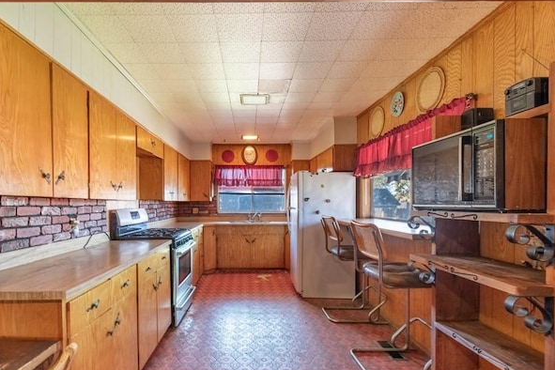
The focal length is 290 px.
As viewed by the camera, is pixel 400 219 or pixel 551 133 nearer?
pixel 551 133

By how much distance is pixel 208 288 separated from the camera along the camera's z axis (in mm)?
4282

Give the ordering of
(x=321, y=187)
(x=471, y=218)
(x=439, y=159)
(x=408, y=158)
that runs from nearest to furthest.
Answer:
(x=471, y=218)
(x=439, y=159)
(x=408, y=158)
(x=321, y=187)

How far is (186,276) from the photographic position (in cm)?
336

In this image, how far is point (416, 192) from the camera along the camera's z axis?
1.89 metres

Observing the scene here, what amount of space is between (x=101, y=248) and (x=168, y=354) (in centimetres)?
104

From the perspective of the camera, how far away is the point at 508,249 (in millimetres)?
1610

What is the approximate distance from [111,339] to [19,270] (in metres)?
0.61

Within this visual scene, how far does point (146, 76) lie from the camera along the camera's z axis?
278 centimetres

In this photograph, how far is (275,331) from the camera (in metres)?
2.87

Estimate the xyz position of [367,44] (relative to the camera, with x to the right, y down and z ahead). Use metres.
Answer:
(0.68, -1.06, 2.20)

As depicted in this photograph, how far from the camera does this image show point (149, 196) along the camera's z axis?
12.6 feet

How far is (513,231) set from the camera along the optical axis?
3.82 feet

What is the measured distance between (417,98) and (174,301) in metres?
3.04

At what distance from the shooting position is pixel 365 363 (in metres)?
2.29

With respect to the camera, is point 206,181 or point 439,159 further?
point 206,181

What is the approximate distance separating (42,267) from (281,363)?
177 centimetres

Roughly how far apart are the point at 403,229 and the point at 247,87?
205 cm

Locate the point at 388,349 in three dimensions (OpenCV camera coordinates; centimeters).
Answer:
(95, 141, 246)

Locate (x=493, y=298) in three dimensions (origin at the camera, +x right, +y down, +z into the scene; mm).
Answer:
(1287, 674, 1707)

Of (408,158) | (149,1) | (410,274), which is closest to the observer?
(149,1)

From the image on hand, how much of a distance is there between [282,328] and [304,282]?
1.01 meters

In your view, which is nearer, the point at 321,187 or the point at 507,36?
the point at 507,36
